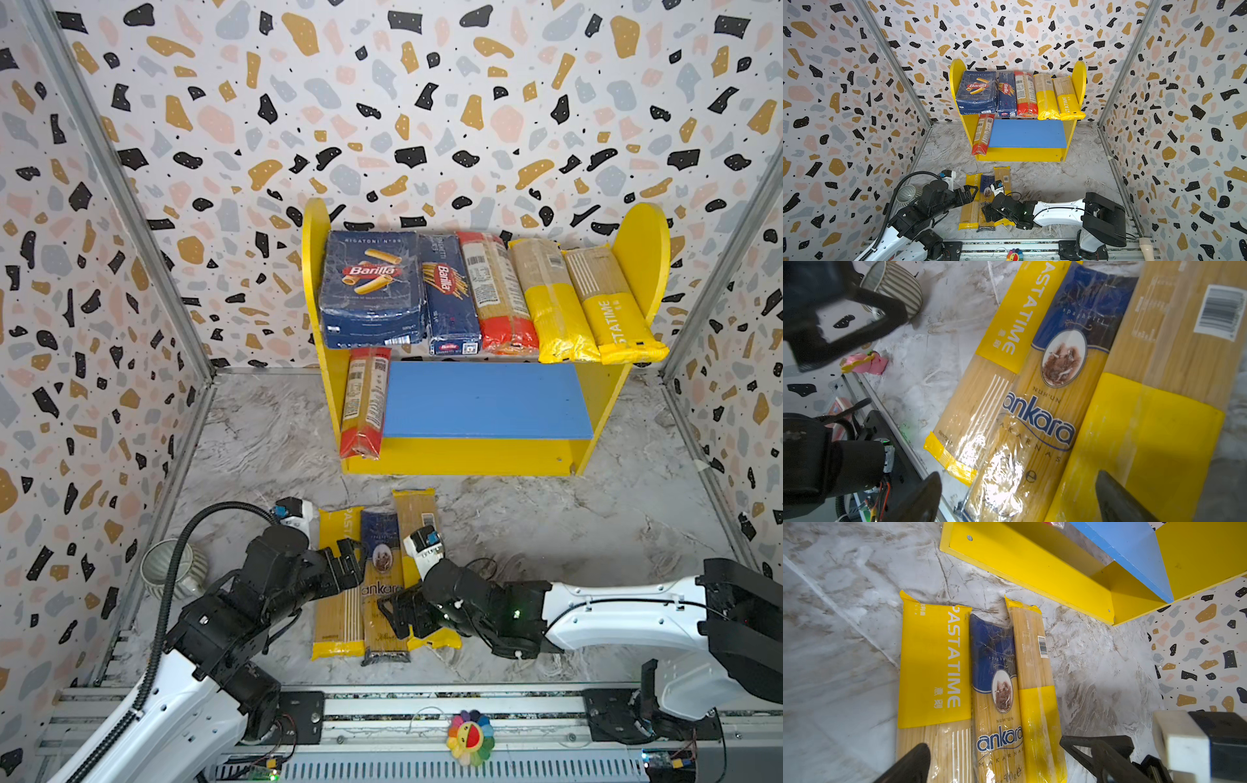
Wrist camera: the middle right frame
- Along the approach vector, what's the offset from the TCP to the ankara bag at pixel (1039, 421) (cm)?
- 6.2 centimeters in the pointing direction.
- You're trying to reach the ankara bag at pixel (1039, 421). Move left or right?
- Should be right.
